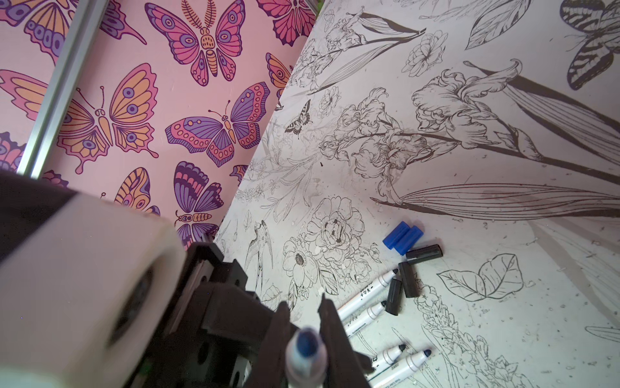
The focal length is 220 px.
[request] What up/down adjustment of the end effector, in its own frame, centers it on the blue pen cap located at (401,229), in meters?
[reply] Move 0.070 meters down.
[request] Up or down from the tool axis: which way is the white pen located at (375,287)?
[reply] Move the gripper down.
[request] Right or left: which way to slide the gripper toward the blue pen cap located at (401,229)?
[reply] The blue pen cap located at (401,229)? right.
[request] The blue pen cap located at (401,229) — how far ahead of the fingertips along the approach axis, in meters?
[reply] Approximately 0.148 meters.
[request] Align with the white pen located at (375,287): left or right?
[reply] Right for the white pen located at (375,287).
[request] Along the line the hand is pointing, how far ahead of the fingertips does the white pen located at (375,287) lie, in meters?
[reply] Around 0.119 meters to go.
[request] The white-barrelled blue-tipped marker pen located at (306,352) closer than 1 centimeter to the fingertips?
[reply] No
